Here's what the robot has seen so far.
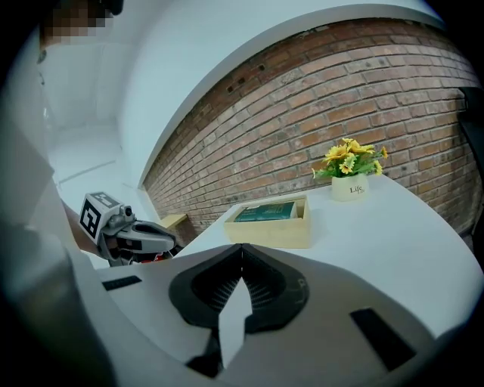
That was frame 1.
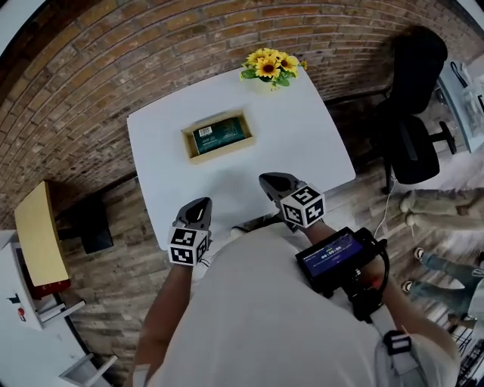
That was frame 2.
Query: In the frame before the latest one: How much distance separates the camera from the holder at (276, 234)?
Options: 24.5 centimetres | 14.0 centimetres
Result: 24.5 centimetres
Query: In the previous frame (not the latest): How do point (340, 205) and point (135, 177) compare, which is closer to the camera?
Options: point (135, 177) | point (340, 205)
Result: point (340, 205)
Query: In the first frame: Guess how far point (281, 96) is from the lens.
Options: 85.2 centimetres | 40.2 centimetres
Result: 40.2 centimetres
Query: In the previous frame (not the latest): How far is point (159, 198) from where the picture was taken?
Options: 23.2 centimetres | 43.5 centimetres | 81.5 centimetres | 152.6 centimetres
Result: 152.6 centimetres
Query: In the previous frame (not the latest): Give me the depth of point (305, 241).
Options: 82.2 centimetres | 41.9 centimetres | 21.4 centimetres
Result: 21.4 centimetres
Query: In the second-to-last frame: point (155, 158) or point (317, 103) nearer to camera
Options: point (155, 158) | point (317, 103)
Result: point (317, 103)
